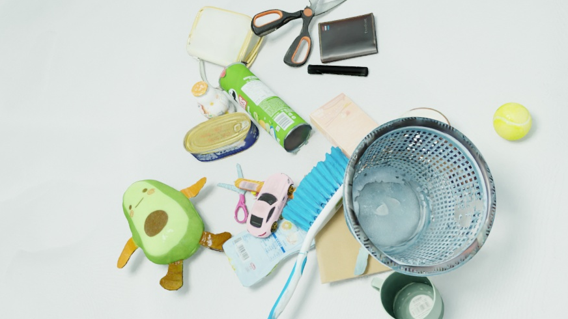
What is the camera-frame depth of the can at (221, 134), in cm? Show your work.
Edges: (185, 149), (255, 125)
Actual size parallel to the image plane ≈ 15.0 cm
Size in pixels = √((255 - 185)² + (149 - 125)²) = 74 px
Focal length ≈ 600 px
Distance = focal length × actual size / size in pixels = 600 × 15.0 / 74 = 121.6 cm
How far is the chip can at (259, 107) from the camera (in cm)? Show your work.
Edges: (223, 70), (304, 143)
Actual size parallel to the image plane ≈ 22.0 cm
Size in pixels = √((304 - 223)² + (143 - 70)²) = 109 px
Distance = focal length × actual size / size in pixels = 600 × 22.0 / 109 = 121.1 cm
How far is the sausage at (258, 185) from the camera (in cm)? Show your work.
Edges: (234, 184), (294, 191)
Actual size parallel to the image plane ≈ 11.2 cm
Size in pixels = √((294 - 234)² + (191 - 184)²) = 60 px
Distance = focal length × actual size / size in pixels = 600 × 11.2 / 60 = 112.0 cm
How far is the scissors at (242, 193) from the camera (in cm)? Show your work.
Edges: (237, 163), (241, 224)
Actual size parallel to the image plane ≈ 11.7 cm
Size in pixels = √((241 - 237)² + (224 - 163)²) = 61 px
Distance = focal length × actual size / size in pixels = 600 × 11.7 / 61 = 115.1 cm
